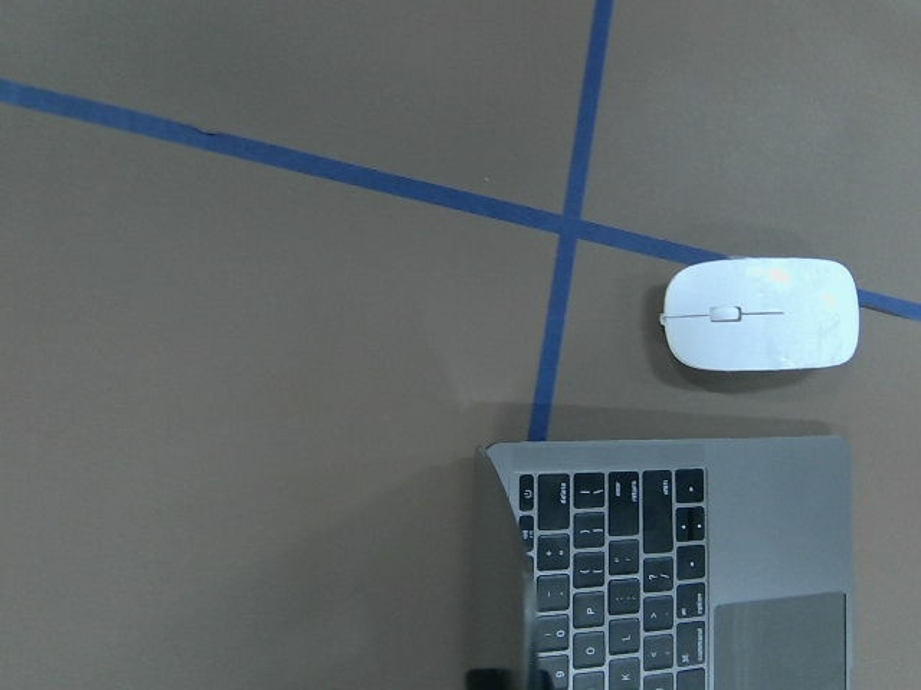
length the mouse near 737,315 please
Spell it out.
One hundred seven millimetres.
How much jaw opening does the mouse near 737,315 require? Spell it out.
Fifty-seven millimetres.
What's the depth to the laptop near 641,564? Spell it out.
Three hundred eight millimetres.
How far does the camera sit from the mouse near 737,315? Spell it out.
Three hundred thirty-seven millimetres.
